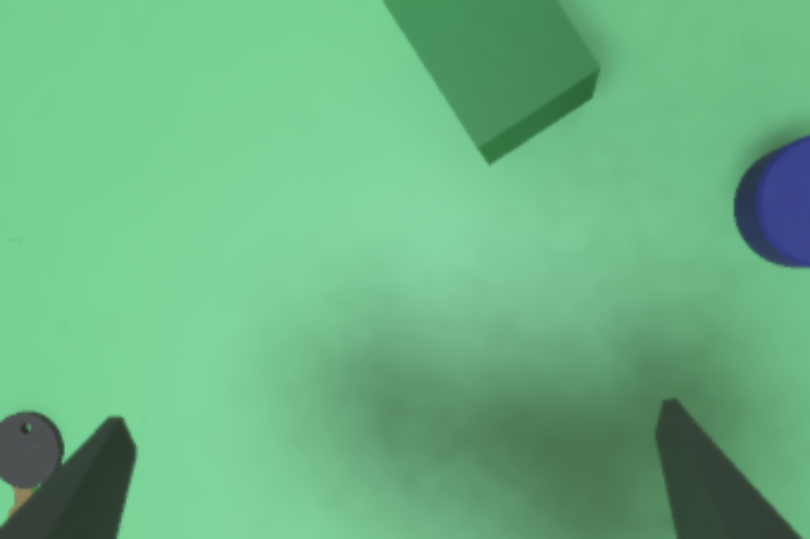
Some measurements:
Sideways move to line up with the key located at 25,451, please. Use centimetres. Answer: Approximately 13.8 centimetres to the left.
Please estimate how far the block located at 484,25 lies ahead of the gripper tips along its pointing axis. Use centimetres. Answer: The block located at 484,25 is 10.6 centimetres ahead.
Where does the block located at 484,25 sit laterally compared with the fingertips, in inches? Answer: About 0.9 inches to the right.
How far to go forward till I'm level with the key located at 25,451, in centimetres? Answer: Approximately 7.4 centimetres.
